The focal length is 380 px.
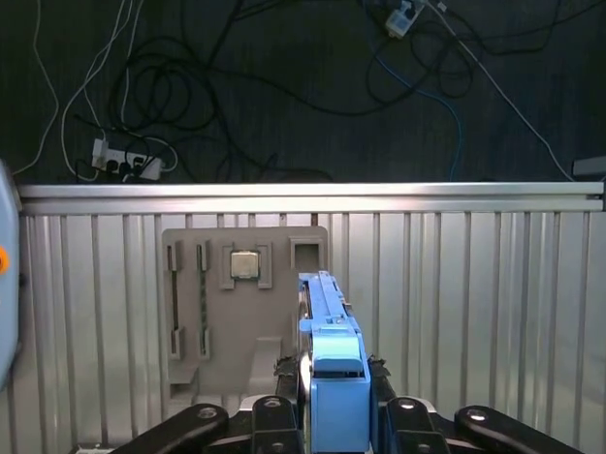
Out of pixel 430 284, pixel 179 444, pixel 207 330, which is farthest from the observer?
pixel 430 284

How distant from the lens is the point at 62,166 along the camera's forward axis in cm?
129.4

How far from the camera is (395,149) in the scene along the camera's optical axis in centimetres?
129.0

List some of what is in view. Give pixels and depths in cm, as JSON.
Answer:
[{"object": "grey parts holder", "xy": [234, 325], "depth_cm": 48.6}, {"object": "ribbed metal table", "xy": [458, 287], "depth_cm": 49.8}, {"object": "disk", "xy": [325, 311], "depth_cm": 17.7}]

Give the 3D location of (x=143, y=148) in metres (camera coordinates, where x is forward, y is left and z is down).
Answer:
(1.279, 0.531, -0.262)

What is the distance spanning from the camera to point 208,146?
1275 millimetres

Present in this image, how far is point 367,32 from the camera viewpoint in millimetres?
1262

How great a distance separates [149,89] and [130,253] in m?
0.965

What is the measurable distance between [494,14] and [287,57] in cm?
70.1

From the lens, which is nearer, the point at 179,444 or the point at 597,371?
the point at 179,444

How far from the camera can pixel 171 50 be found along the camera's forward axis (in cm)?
125.5

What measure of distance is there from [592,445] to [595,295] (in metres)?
0.208

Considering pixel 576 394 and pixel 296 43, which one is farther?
pixel 296 43

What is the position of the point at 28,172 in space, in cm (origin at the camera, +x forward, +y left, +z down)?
(129.6, 93.6, -18.5)

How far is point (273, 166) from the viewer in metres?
1.281

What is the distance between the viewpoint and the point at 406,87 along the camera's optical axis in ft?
4.199

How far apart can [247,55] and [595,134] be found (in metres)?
1.208

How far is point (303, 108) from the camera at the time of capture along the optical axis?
127.1cm
